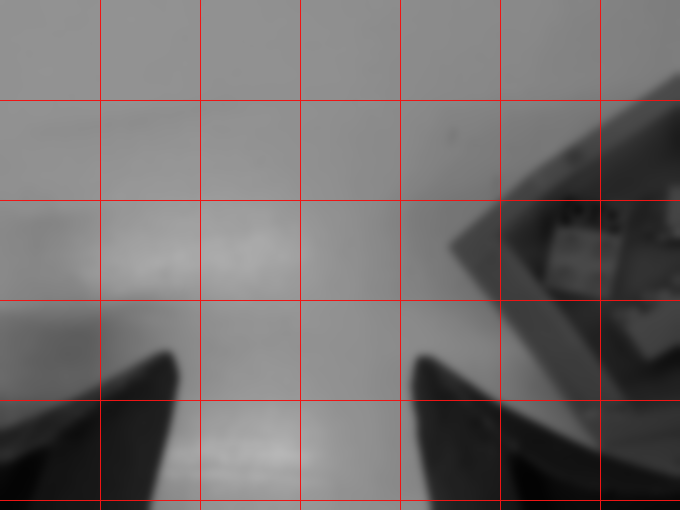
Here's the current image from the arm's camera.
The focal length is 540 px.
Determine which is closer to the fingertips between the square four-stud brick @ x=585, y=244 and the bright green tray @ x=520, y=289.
bright green tray
